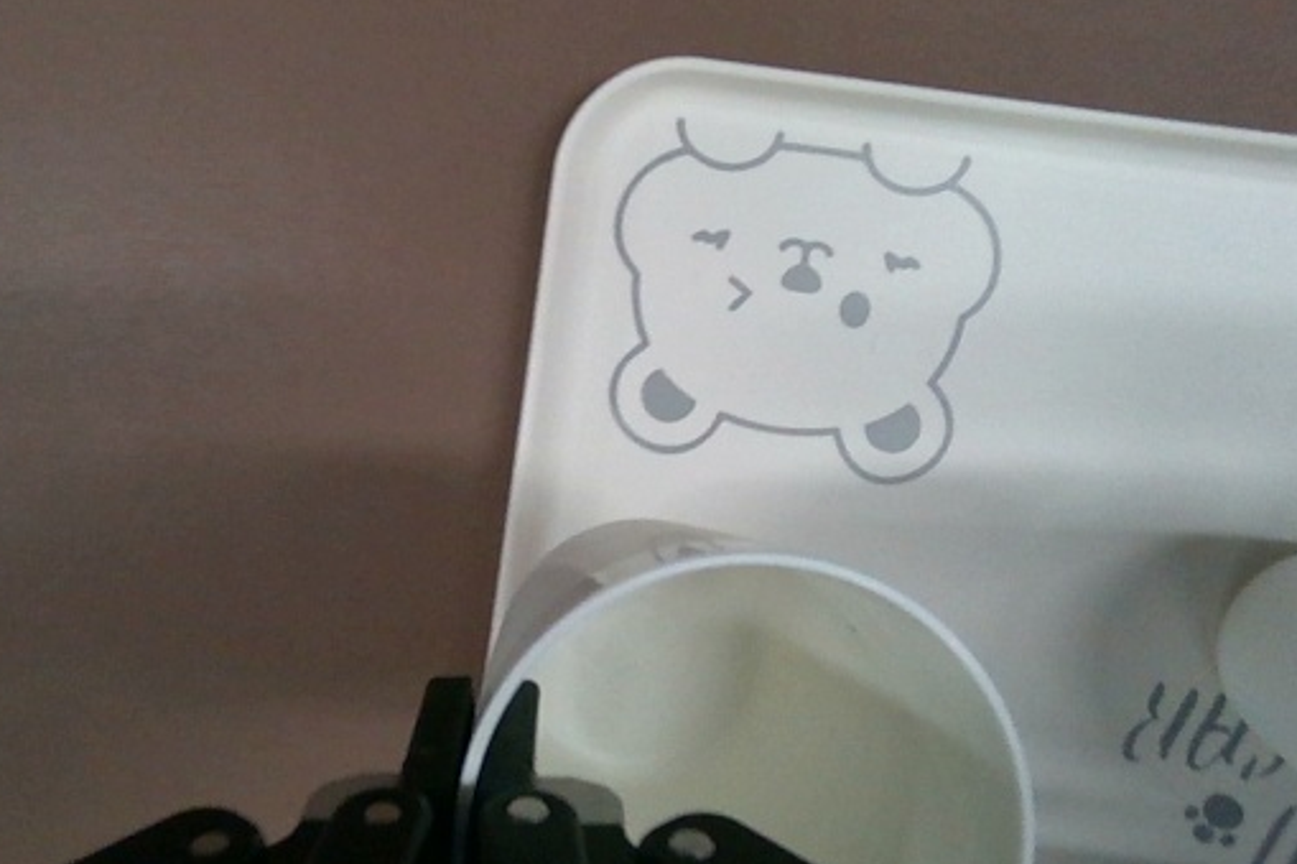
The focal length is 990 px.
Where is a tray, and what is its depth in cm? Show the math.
Location: (1000, 355)
Edge pixels: (517, 455), (1280, 555)
Span in pixels = √((1280 − 517)² + (555 − 455)²) = 770 px
Physical span ≈ 21.1 cm
Distance from the camera = focal length × physical span / span in pixels = 990 × 21.1 / 770 = 27.1 cm
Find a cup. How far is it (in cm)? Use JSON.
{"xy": [722, 674], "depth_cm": 21.3}
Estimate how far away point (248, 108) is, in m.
0.275
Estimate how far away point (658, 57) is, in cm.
26.8
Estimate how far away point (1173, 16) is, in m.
0.259
